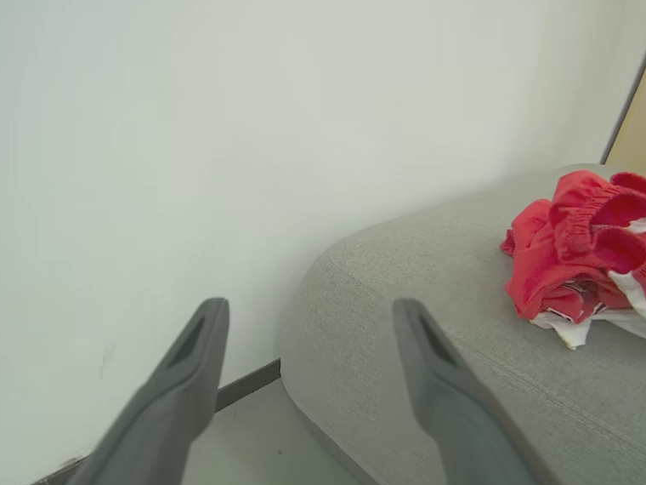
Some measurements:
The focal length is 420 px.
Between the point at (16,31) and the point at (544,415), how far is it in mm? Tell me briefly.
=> roughly 503 mm
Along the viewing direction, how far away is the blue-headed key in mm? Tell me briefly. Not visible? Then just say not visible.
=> not visible
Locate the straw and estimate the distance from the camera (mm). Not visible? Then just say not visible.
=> not visible
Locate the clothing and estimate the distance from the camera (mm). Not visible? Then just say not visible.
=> (614,255), 314 mm
